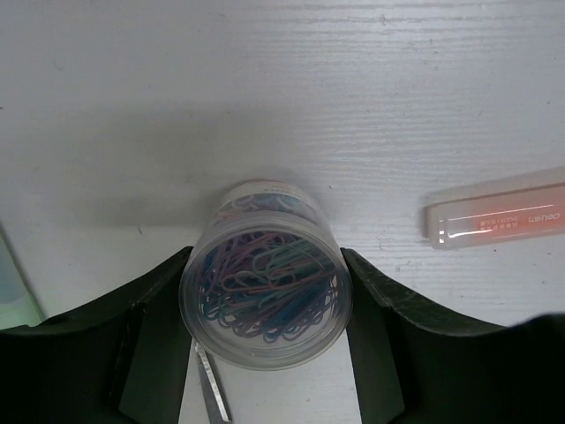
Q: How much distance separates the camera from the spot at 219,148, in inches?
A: 6.1 inches.
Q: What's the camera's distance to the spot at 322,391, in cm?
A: 21.0 centimetres.
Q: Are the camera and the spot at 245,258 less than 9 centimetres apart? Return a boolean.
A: False
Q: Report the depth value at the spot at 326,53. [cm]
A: 14.3 centimetres.
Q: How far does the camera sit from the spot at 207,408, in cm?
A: 21.1 centimetres.
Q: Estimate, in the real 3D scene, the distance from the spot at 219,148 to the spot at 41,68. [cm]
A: 8.0 centimetres.
